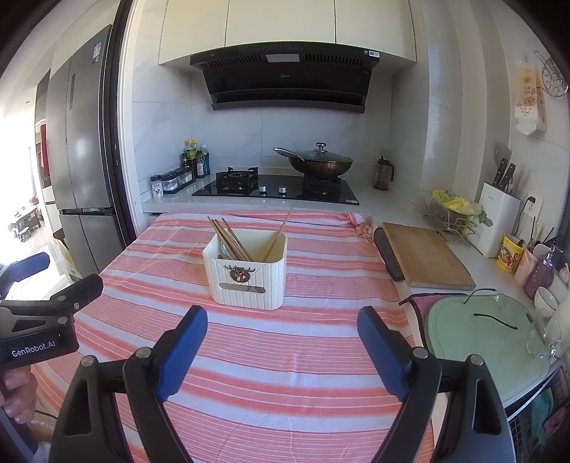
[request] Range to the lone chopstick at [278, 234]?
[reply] 489 millimetres
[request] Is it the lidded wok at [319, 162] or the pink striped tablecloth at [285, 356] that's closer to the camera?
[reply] The pink striped tablecloth
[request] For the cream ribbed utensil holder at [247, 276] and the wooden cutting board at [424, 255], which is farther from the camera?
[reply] The wooden cutting board
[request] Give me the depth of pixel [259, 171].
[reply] 1315 millimetres
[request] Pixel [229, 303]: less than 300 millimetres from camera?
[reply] No
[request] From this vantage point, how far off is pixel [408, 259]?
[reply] 487 millimetres
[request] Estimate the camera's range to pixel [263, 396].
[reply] 286 millimetres
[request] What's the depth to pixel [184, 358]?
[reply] 84 millimetres
